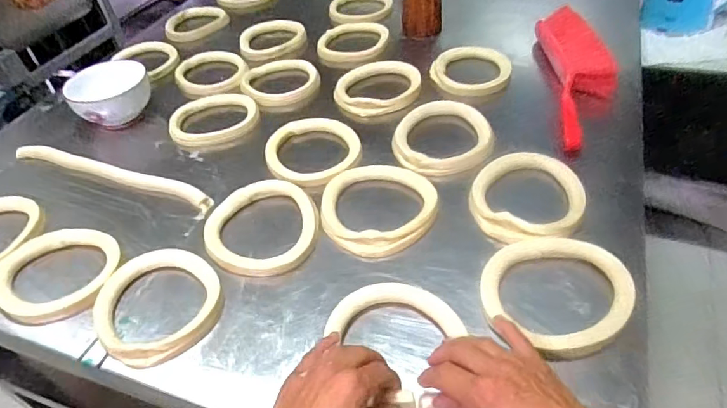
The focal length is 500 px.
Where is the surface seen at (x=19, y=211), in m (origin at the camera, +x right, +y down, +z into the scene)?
(-0.491, 0.011, 0.718)

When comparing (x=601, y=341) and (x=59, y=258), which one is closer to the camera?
(x=601, y=341)

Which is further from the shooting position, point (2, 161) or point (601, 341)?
point (2, 161)

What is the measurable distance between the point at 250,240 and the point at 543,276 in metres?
0.361

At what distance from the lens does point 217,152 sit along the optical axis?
81.7 centimetres

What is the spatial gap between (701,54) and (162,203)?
1.338 metres

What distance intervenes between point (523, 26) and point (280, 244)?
3.648ft

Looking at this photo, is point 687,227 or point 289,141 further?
point 687,227

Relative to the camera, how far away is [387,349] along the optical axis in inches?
20.30

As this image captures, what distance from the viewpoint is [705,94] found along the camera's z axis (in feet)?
4.273

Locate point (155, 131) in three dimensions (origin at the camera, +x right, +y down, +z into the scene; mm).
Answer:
(-362, -127, 876)

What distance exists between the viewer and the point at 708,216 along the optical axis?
1.472 m

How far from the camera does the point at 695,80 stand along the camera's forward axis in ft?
4.284

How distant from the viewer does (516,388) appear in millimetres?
377

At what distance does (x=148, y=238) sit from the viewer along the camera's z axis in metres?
0.684

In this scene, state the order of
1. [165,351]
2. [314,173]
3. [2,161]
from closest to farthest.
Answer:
[165,351], [314,173], [2,161]

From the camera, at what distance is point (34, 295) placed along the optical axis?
592 mm

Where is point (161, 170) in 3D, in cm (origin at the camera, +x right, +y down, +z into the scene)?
(-30.7, -5.1, 76.4)

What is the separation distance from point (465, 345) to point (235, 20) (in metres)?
1.154

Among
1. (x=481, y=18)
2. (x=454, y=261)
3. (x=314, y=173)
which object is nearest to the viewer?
(x=454, y=261)

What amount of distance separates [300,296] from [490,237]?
0.236m

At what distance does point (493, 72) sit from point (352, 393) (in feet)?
2.277

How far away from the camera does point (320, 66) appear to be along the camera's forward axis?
0.958m
